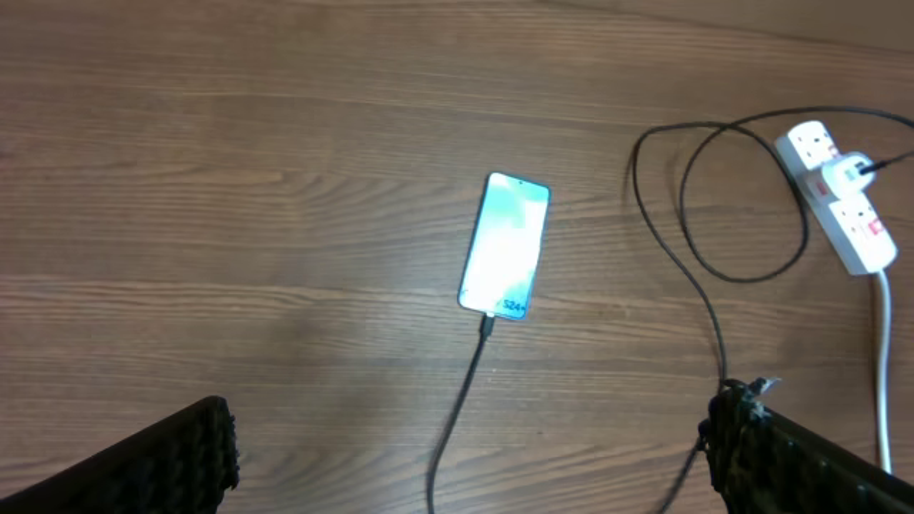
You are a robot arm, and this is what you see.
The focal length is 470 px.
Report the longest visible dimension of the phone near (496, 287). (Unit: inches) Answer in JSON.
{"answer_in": 6.2}
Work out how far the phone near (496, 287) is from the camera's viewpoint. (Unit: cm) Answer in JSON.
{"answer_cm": 50.6}
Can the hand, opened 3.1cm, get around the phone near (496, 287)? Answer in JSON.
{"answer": false}
